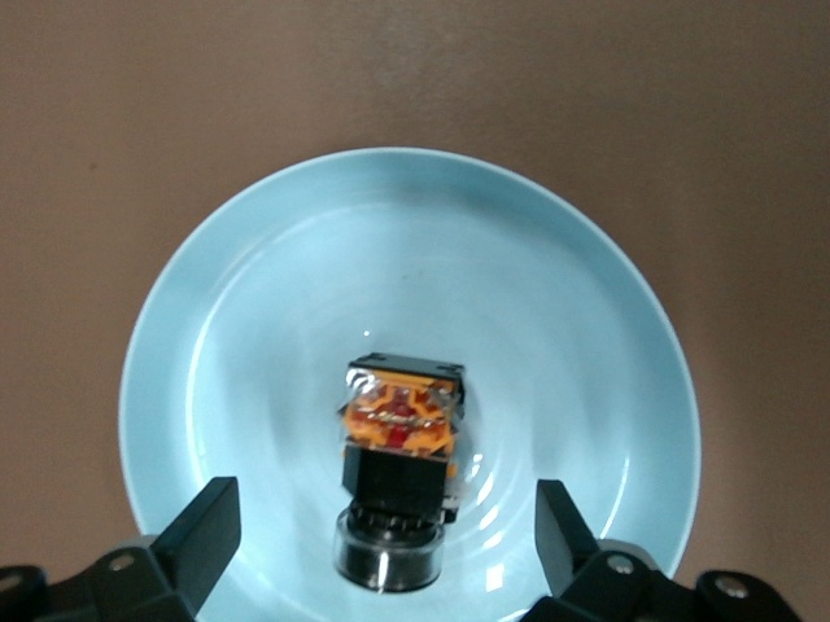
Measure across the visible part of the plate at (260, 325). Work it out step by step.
Actual size ≈ 18.2 cm
Opposite edges: (121, 385), (691, 385)
Size in the image = 691 − 121 = 570 px
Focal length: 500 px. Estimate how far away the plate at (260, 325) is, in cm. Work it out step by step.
Distance from the camera = focal length × actual size / size in the image = 500 × 18.2 / 570 = 16.0 cm
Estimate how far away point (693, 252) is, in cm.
15.9
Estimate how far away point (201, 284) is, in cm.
17.1
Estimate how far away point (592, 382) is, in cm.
15.9
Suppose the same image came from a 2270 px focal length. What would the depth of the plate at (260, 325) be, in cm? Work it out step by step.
Distance from the camera = focal length × actual size / size in the image = 2270 × 18.2 / 570 = 72.5 cm
